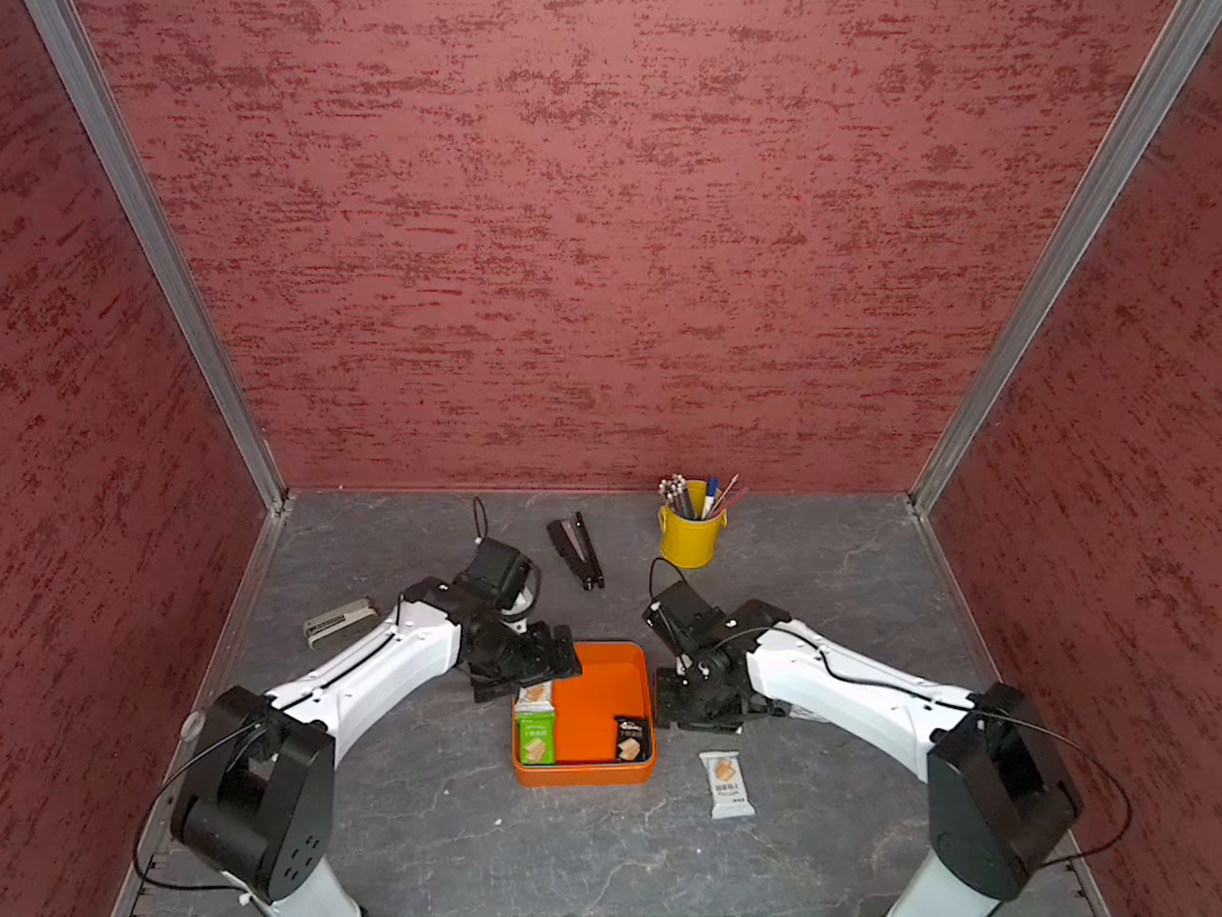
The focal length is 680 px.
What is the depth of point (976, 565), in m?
1.12
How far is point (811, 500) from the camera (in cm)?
124.1
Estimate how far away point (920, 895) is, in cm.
59.3
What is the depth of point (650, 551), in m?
1.16
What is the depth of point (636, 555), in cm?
115.2
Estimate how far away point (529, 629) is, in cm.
81.0
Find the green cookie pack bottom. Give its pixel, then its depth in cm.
(537, 729), 91.2 cm
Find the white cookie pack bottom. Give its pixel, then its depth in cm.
(731, 797), 87.6 cm
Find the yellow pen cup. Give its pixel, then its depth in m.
(688, 543), 1.113 m
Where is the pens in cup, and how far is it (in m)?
(704, 497), 1.096 m
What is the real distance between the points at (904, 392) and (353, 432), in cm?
92.4
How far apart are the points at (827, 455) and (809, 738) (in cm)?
52.1
